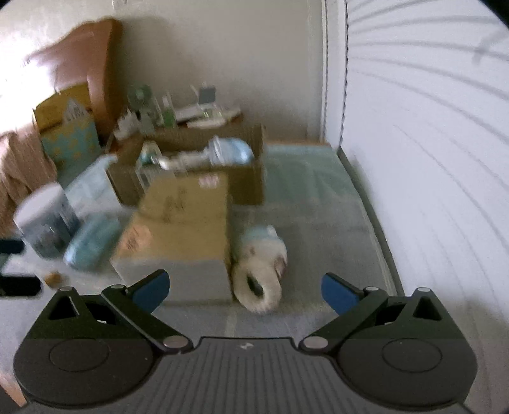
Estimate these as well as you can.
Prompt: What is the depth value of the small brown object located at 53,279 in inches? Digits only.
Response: 8.6

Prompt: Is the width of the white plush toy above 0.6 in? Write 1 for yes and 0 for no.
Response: 1

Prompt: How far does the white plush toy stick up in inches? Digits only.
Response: 1.6

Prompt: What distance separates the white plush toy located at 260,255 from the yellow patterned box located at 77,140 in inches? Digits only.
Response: 37.0

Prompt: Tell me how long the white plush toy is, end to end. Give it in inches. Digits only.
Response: 3.0

